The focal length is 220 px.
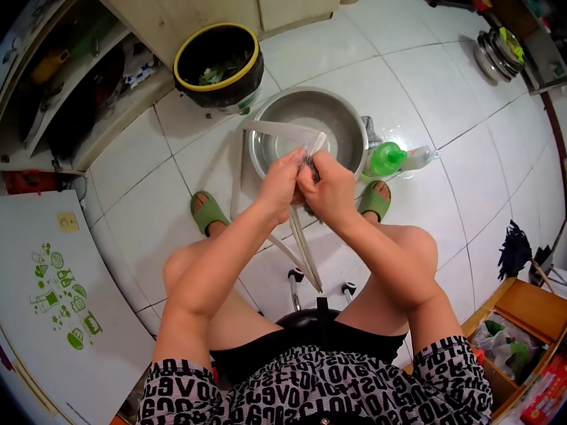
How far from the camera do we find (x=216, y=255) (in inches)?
11.84

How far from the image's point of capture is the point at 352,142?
0.721 m

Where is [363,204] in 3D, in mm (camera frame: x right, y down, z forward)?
(291, -30, 756)

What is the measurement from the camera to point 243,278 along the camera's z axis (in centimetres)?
81.1

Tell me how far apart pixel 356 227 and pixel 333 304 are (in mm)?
613

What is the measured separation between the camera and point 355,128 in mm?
674

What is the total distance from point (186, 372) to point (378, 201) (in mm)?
746

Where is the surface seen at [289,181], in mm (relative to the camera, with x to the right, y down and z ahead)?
(8, -44, 310)

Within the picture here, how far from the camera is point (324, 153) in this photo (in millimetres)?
300

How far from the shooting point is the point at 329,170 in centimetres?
29.2

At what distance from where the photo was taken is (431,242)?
347 millimetres

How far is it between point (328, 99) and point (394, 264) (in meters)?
0.569

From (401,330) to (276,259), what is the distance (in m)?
0.520

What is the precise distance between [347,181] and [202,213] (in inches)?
24.14

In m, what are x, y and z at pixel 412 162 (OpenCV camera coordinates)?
(0.410, -0.160, 0.595)

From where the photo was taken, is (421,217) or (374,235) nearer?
(374,235)

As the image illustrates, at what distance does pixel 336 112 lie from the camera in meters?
0.683

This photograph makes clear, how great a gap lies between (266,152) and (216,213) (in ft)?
0.916

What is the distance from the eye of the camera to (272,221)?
32.0 centimetres
